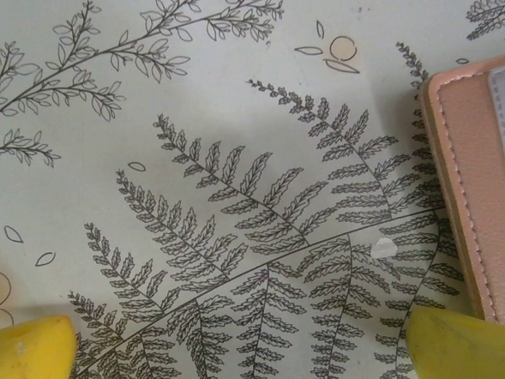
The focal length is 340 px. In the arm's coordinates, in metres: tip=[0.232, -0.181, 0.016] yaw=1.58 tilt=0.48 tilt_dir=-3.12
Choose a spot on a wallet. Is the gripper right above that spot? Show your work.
Wallet: at (462, 98)
Going straight down, the gripper lands at: (240, 325)
Offset right in the image ≈ 0.058 m
Offset up in the image ≈ 0.059 m
Image right, in the arm's axes = (cos(yaw), sin(yaw)) = (cos(1.58), sin(1.58)) = (-0.009, 1.000)
Image up, in the arm's axes = (-sin(yaw), cos(yaw)) = (-1.000, -0.009)
Move = offset right × image right + offset up × image up = 0.058 × (-0.009, 1.000) + 0.059 × (-1.000, -0.009) = (-0.060, 0.057) m
Goal = tip + move = (0.232, -0.181) + (-0.060, 0.057) = (0.172, -0.124) m
Length of the move = √((-0.060)² + 0.057²) = 0.083 m
Lined up (within 0.02 m)? 0.083 ≥ 0.02, so no
